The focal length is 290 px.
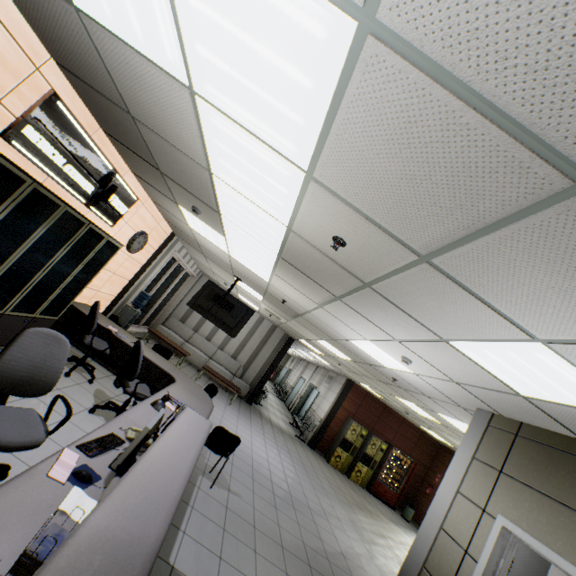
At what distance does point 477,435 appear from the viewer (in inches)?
162

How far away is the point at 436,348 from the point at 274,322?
8775mm

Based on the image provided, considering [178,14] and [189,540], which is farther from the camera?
[189,540]

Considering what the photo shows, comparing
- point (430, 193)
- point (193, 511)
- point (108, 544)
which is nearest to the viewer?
point (108, 544)

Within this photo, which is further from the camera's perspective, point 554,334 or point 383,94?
point 554,334

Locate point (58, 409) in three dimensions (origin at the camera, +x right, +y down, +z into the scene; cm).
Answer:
(-301, 160, 377)

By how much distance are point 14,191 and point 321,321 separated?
4914mm

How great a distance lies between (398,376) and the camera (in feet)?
19.7

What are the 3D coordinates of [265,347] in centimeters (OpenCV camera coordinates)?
(-100, 260, 1252)

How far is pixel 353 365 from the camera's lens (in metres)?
8.69

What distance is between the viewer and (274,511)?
16.6 feet

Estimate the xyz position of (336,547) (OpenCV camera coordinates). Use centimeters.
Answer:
(89, 479, 531)

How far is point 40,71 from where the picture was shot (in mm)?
2953

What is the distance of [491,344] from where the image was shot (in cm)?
247

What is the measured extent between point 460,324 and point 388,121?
1921mm

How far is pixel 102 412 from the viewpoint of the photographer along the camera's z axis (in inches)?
172

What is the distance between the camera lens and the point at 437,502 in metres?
3.99

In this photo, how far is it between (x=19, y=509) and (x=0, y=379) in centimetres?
128

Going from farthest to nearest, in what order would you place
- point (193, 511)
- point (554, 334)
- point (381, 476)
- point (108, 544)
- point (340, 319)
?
point (381, 476)
point (340, 319)
point (193, 511)
point (554, 334)
point (108, 544)

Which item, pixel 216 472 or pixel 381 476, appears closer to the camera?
pixel 216 472

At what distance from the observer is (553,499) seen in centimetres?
294

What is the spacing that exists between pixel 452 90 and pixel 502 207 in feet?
1.92

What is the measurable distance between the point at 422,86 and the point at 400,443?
14457mm
